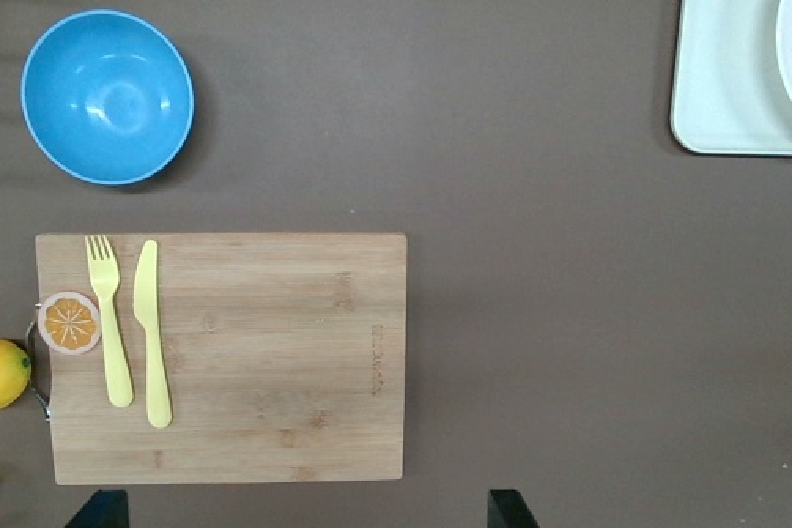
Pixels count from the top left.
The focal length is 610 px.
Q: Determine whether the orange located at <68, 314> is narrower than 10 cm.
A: Yes
